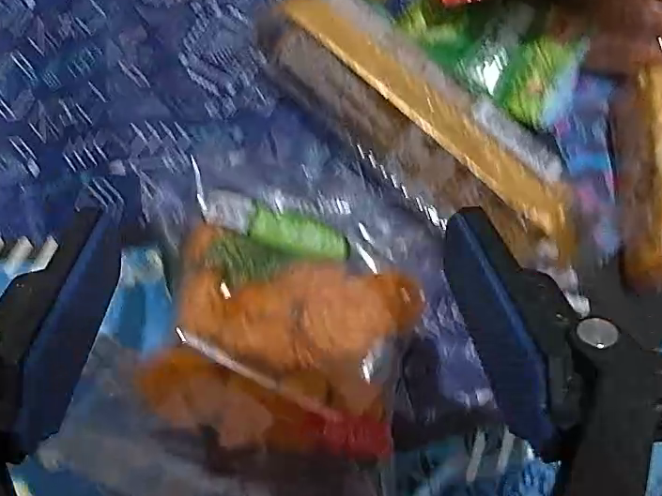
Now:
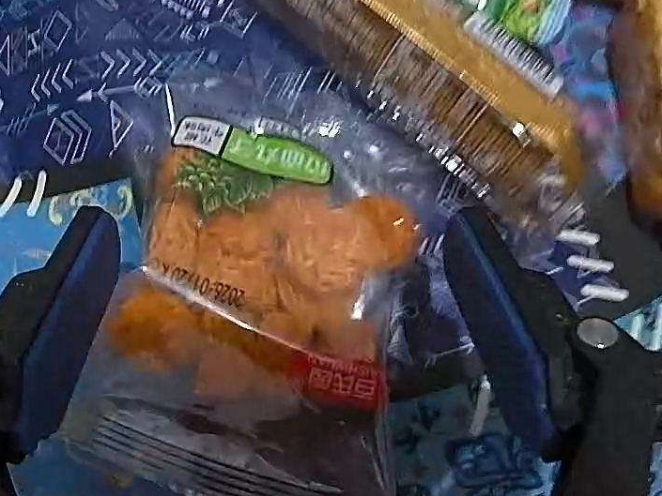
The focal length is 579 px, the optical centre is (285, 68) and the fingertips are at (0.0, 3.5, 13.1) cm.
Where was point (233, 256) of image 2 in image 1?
[255, 322]
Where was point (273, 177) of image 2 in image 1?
[295, 255]
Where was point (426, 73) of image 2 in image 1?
[435, 159]
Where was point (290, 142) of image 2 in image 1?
[311, 222]
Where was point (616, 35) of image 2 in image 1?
[617, 109]
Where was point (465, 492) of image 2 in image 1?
out of view
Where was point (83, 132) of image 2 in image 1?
[115, 201]
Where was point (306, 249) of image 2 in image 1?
[322, 317]
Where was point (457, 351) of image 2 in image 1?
[456, 407]
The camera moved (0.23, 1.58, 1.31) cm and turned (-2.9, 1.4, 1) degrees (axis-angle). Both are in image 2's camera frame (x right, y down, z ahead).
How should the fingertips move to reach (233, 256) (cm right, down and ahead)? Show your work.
In image 1: (255, 322)
Lens distortion: too large to triangulate
Depth by eye ~ 12.5 cm
Right of the camera ~ -1.2 cm
Down from the camera ~ 4.2 cm
Offset = (right, down, depth) - fingertips = (-1.2, 4.2, 12.5) - (0.0, 3.5, 13.1) = (-1.2, 0.7, -0.6) cm
Would the fingertips close on that exact spot? yes
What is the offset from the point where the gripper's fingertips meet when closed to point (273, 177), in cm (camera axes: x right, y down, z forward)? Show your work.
In image 1: (295, 255)
Lens distortion: too large to triangulate
Depth by eye ~ 13.8 cm
Right of the camera = (x - centre x) * depth / focal length = (273 - 285) * 13.8 / 579 = -0.3 cm
Down from the camera = (y - centre y) * depth / focal length = (177 - 68) * 13.8 / 579 = 2.6 cm
Offset = (right, down, depth) - fingertips = (-0.3, 2.6, 13.8) - (0.0, 3.5, 13.1) = (-0.3, -0.9, 0.7) cm
Would the fingertips close on that exact spot? maybe
